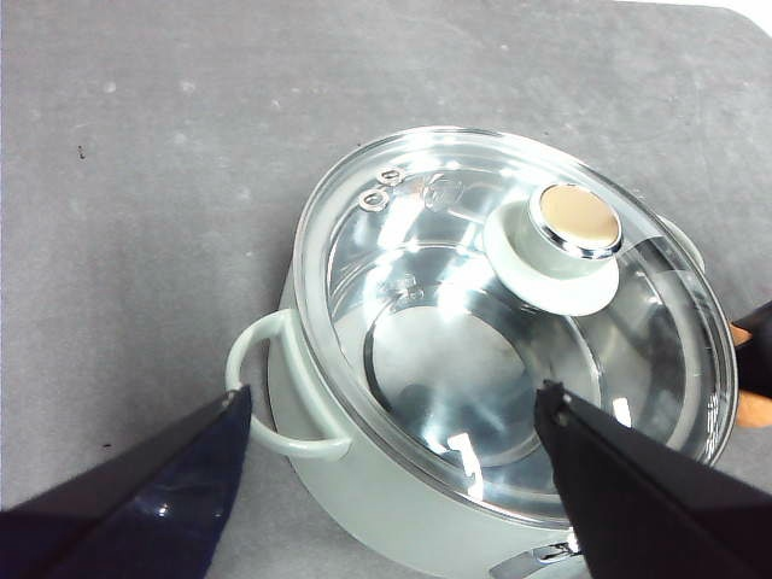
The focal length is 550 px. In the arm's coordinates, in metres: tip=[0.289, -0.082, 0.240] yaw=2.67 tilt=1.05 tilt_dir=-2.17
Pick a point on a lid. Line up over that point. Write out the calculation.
Lid: pixel (507, 314)
Where the gripper would land: below the picture
Gap right in the picture ≈ 0.123 m
Gap up in the picture ≈ 0.174 m
Picture right, in the arm's axes = (cos(yaw), sin(yaw)) = (cos(2.67), sin(2.67)) = (-0.891, 0.454)
Picture up, in the arm's axes = (-sin(yaw), cos(yaw)) = (-0.454, -0.891)
Move = gap right × picture right + gap up × picture up = 0.123 × (-0.891, 0.454) + 0.174 × (-0.454, -0.891) = (-0.189, -0.099) m
New position = tip + move = (0.289, -0.082) + (-0.189, -0.099) = (0.100, -0.181) m
Length of the move = √((-0.189)² + (-0.099)²) = 0.213 m
Lined up before the move (within 0.02 m)? 0.213 ≥ 0.02, so no
